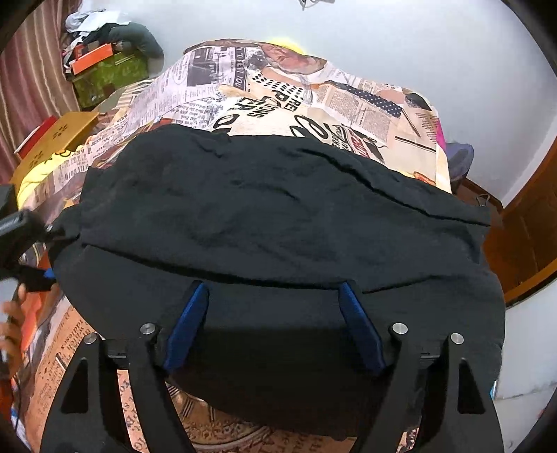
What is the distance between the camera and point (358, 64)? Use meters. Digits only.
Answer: 0.917
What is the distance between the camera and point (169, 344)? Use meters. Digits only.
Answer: 0.060
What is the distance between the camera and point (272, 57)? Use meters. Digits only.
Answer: 0.440
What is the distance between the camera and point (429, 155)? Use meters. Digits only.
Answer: 0.413
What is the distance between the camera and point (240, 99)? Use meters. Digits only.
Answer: 0.316
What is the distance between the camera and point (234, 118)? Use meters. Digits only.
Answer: 0.260
